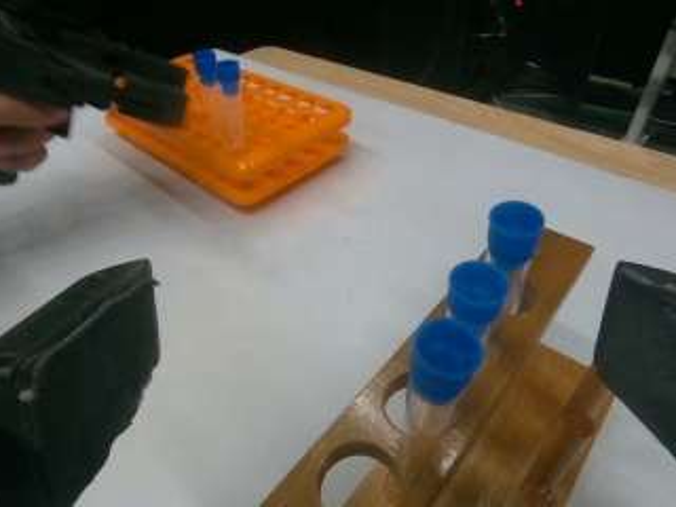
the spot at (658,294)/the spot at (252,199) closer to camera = spot at (658,294)
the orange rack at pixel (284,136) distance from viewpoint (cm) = 35.6
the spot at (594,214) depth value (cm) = 34.0
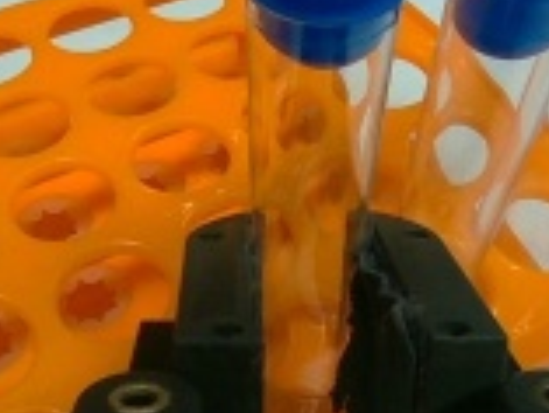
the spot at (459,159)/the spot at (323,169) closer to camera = spot at (323,169)
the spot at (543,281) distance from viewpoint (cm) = 12.2
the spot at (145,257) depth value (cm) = 12.3
